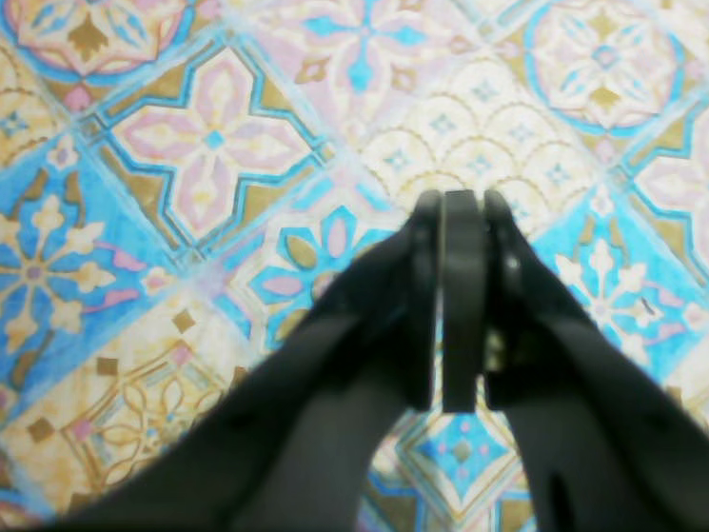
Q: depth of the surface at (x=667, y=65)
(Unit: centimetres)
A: 24.3cm
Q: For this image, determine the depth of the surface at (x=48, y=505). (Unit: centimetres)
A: 23.3cm
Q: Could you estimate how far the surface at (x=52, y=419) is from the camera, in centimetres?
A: 23.9cm
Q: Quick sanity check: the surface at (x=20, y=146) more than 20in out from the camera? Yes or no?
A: No
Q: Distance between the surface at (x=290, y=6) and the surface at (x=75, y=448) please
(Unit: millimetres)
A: 219mm
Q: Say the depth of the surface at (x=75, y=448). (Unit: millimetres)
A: 236mm
